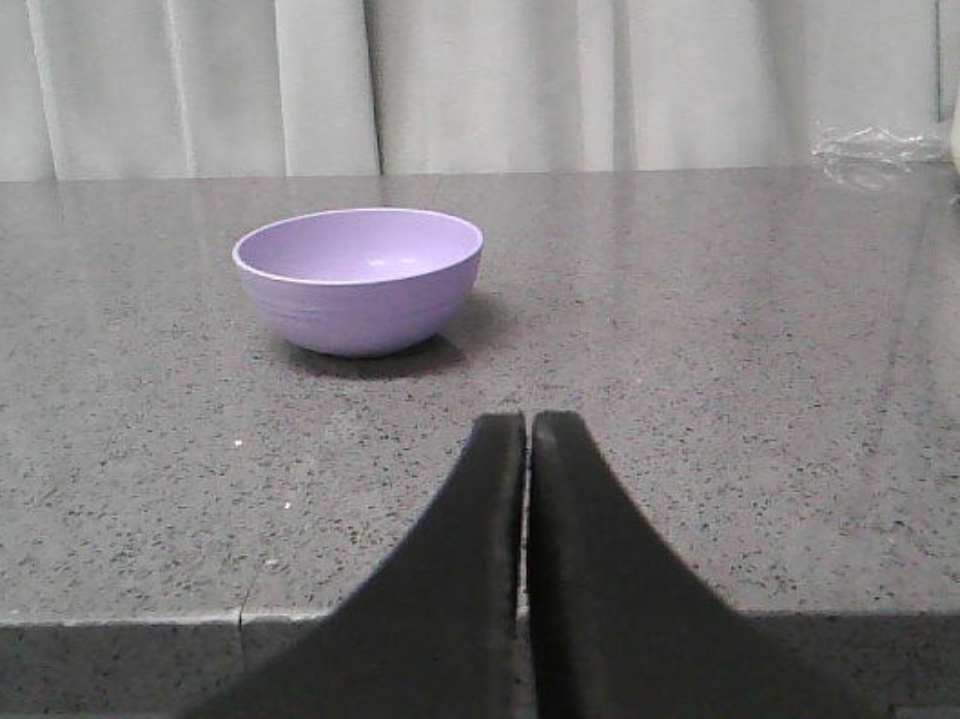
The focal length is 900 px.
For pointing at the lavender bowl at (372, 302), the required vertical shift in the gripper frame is down.
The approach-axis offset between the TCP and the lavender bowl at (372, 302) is 12 inches.
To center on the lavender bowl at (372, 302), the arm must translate left.
